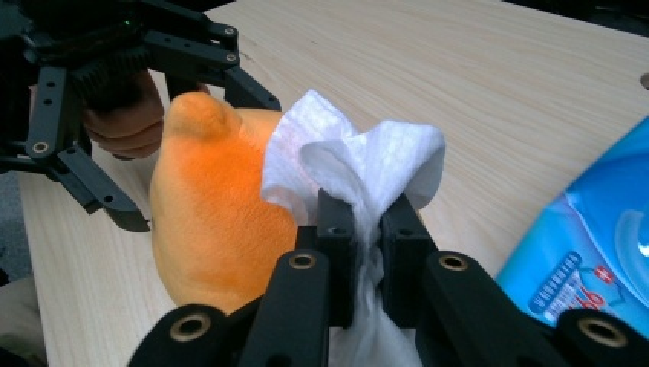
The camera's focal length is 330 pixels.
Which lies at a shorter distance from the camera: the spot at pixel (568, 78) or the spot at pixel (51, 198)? spot at pixel (51, 198)
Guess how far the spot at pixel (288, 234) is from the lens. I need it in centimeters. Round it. 11
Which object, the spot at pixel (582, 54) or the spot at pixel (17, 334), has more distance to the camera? spot at pixel (582, 54)
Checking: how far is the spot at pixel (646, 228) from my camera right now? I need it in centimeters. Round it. 14
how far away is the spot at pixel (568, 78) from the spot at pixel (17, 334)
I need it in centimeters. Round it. 56
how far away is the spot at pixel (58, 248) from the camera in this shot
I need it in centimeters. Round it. 24
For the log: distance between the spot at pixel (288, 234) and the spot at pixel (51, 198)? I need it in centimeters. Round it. 28
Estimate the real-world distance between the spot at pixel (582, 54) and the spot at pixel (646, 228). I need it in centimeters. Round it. 30
